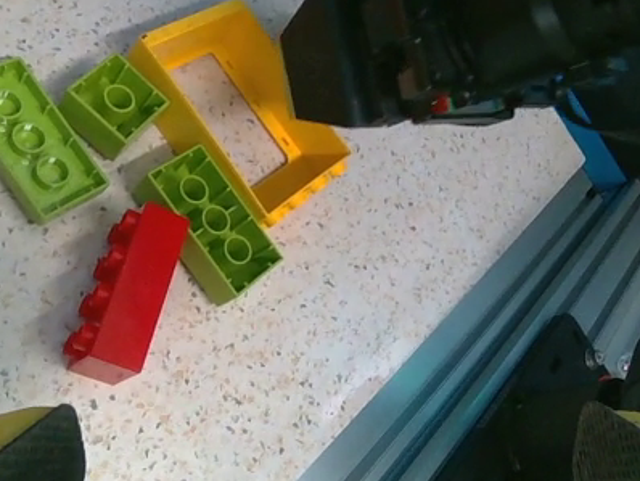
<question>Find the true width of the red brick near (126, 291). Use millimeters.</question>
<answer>28 millimeters, roughly.</answer>
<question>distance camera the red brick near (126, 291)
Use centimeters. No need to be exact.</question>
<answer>About 23 centimeters from the camera.</answer>
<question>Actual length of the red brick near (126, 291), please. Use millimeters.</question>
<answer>My estimate is 69 millimeters.</answer>
